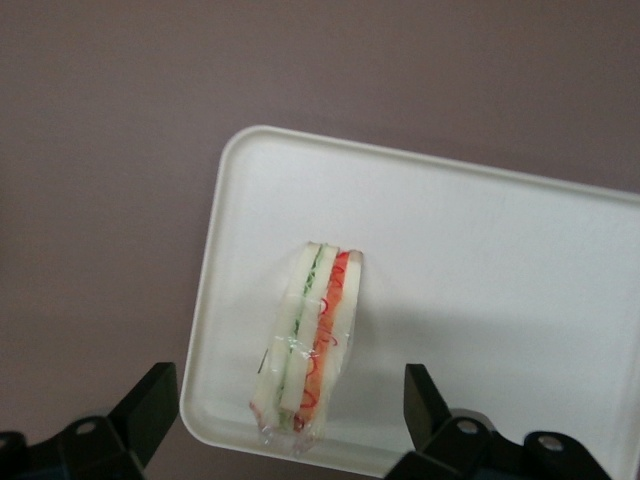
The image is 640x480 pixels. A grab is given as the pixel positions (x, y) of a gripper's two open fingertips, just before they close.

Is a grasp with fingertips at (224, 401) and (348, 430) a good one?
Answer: Yes

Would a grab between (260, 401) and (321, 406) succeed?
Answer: No

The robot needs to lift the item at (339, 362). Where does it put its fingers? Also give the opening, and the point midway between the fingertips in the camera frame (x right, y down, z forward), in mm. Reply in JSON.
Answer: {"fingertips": [[235, 372], [362, 378]], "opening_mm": 87, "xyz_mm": [-16, 89, 264]}

